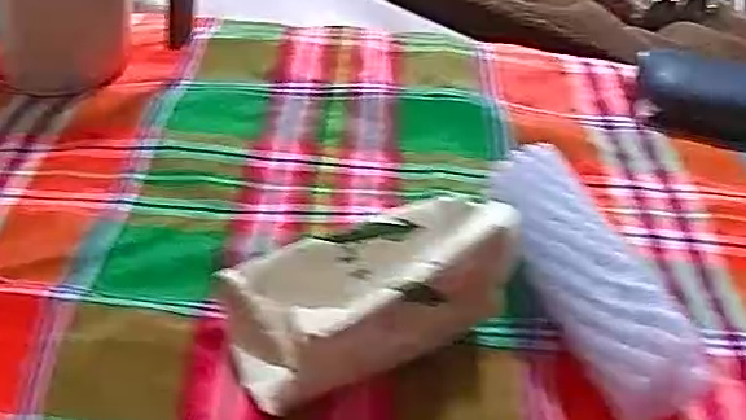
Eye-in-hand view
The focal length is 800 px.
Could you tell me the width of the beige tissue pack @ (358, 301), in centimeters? roughly 4.6 cm
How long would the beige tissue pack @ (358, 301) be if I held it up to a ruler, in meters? It comes to about 0.093 m.
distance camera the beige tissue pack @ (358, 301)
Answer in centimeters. Approximately 21.6 cm.
